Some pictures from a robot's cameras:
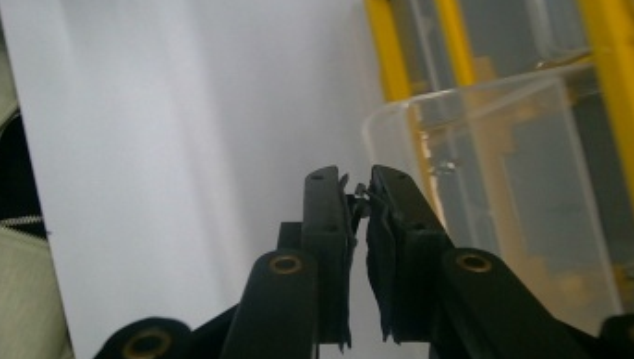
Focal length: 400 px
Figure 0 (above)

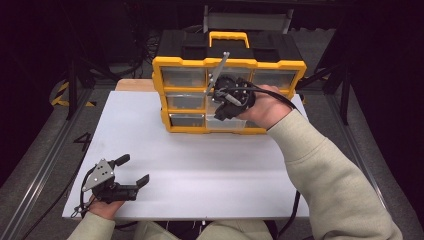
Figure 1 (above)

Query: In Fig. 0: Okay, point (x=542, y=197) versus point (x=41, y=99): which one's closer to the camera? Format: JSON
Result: {"answer": "point (x=542, y=197)"}
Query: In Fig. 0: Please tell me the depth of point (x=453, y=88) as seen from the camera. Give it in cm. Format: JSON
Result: {"answer_cm": 24.4}
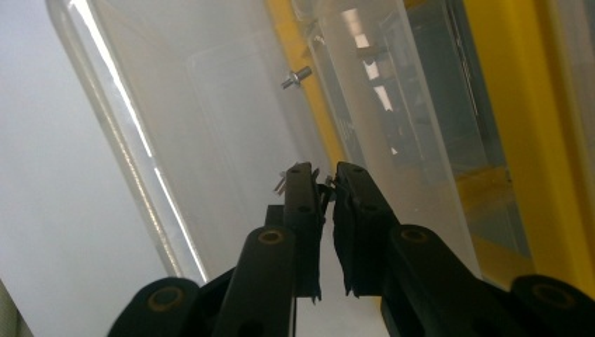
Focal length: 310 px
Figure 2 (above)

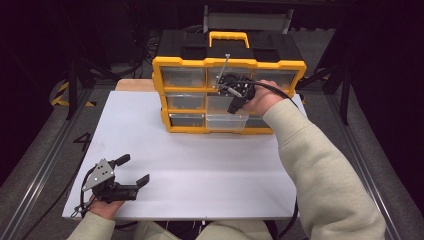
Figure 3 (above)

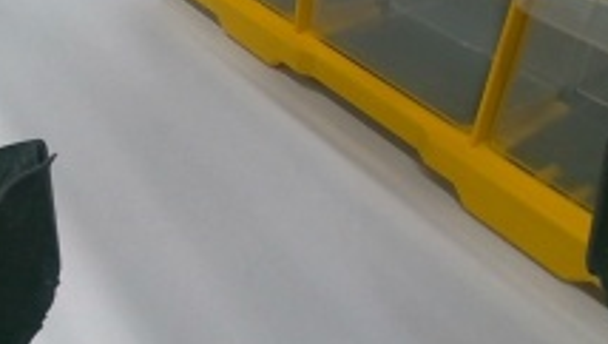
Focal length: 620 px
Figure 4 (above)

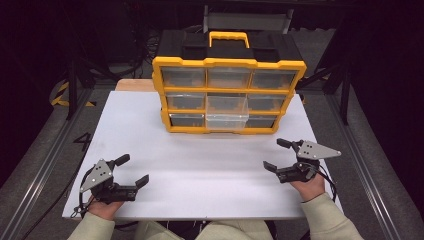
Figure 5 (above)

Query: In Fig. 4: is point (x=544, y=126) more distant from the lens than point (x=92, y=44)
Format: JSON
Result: {"answer": false}
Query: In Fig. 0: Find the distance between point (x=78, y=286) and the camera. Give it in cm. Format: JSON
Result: {"answer_cm": 30.5}
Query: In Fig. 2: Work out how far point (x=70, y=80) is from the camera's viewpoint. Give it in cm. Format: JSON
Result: {"answer_cm": 24.3}
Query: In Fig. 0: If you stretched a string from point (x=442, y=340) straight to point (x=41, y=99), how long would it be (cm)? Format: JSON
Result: {"answer_cm": 34.7}
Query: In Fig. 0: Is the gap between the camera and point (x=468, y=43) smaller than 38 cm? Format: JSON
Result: {"answer": true}
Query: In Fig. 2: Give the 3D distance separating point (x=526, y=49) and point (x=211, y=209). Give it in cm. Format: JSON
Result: {"answer_cm": 24.6}
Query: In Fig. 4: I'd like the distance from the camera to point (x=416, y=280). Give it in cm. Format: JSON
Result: {"answer_cm": 23.7}
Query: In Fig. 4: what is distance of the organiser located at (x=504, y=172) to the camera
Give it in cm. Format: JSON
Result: {"answer_cm": 25.2}
